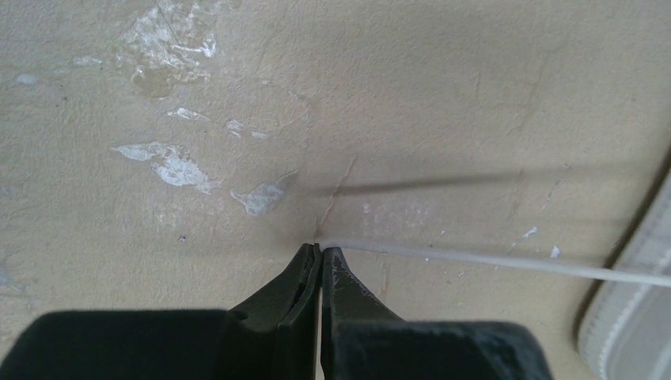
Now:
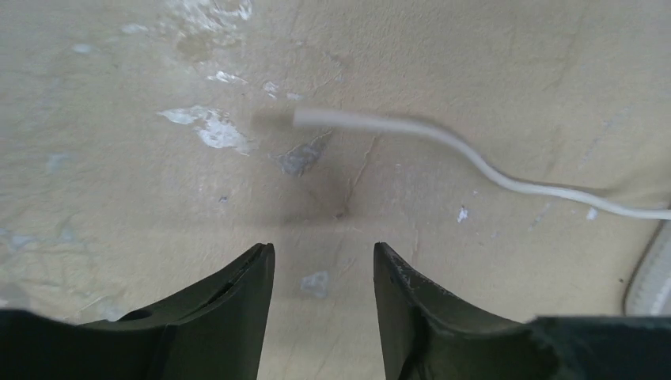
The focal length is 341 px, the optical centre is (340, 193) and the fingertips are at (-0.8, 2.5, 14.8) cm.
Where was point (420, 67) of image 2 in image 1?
[388, 109]
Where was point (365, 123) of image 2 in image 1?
[332, 163]
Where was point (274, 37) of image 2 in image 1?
[239, 75]
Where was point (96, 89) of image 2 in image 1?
[42, 121]
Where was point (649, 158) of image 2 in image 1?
[607, 200]
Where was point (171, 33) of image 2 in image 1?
[128, 67]
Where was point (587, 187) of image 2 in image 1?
[551, 226]
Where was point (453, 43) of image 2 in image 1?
[420, 86]
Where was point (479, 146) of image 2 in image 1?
[447, 187]
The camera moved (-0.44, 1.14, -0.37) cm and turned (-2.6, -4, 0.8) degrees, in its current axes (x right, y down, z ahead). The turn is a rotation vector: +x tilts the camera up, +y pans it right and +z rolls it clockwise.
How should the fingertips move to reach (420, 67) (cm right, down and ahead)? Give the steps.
Match in image 1: (388, 109)
Lens distortion: small
Corrected for the turn = (388, 109) rotated by (2.6, 4, -0.8) degrees = (412, 90)
Shift in y = 90 - 67 = 23 px
Pixels from centre = 90 - 193 = -103 px
Depth = (focal length · move down - pixels from centre · move ahead) / shift = (341 · 1.14 - (-103) · (-0.37)) / 23 = (388.74 - 38.11) / 23 = 350.63 / 23 = 15.2 cm
Right of the camera = (x - centre x) · depth / focal length = (420 - 340) · 15.2 / 341 = 3.6 cm
Down from the camera = (y - centre y) · depth / focal length = (67 - 193) · 15.2 / 341 = -5.6 cm
From the fingertips = (right, down, depth) - fingertips = (3.6, -5.6, 15.2) - (-0.8, 2.5, 14.8) = (4.4, -8.1, 0.4) cm
Between the fingers? no
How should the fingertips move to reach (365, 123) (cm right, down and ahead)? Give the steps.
Match in image 1: (332, 163)
Lens distortion: small
Corrected for the turn = (332, 163) rotated by (2.6, 4, -0.8) degrees = (355, 147)
Shift in y = 147 - 123 = 24 px
Pixels from centre = 147 - 193 = -46 px
Depth = (focal length · move down - pixels from centre · move ahead) / shift = (341 · 1.14 - (-46) · (-0.37)) / 24 = (388.74 - 17.02) / 24 = 371.72 / 24 = 15.5 cm
Right of the camera = (x - centre x) · depth / focal length = (365 - 340) · 15.5 / 341 = 1.1 cm
Down from the camera = (y - centre y) · depth / focal length = (123 - 193) · 15.5 / 341 = -3.2 cm
From the fingertips = (right, down, depth) - fingertips = (1.1, -3.2, 15.5) - (-0.8, 2.5, 14.8) = (1.9, -5.7, 0.7) cm
Between the fingers? no
